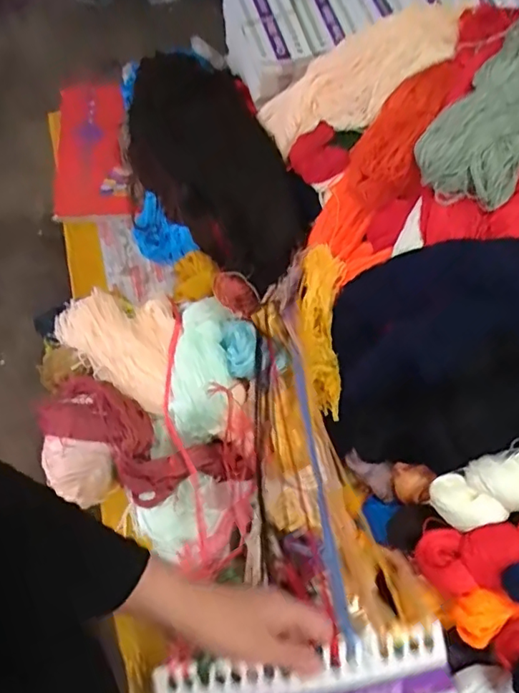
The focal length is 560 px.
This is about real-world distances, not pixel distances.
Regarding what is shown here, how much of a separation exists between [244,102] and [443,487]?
0.732 m

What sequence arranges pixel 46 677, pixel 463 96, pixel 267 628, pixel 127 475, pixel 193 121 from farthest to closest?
pixel 193 121 > pixel 127 475 > pixel 463 96 > pixel 267 628 > pixel 46 677

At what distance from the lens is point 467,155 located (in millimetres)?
639

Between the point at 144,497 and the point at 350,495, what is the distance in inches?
11.40

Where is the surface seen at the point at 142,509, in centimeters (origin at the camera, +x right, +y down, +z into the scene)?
(-16.6, 23.0, 77.9)

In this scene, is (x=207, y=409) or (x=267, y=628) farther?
(x=207, y=409)

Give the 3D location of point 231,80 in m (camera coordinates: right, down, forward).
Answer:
(-0.054, -0.510, 1.078)

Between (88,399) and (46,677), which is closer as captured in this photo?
(46,677)

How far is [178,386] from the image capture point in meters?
0.730

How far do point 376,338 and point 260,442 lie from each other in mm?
204

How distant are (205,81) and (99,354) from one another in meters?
0.631

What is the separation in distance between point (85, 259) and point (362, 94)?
22.94 inches

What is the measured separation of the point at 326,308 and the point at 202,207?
1.154 ft

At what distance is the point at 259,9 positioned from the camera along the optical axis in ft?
3.062

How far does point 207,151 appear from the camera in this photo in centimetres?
107.6

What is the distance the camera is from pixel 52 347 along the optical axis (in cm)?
85.0

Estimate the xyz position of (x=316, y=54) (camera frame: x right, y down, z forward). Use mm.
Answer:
(92, -470, 907)

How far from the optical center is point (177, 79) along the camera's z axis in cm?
107.2

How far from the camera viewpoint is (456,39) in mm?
768

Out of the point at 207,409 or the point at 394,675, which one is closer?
the point at 394,675

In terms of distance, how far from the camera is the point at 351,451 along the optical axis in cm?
75.8

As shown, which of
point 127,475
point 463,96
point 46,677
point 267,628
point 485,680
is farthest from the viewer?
point 127,475

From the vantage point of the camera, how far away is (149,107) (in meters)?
1.058
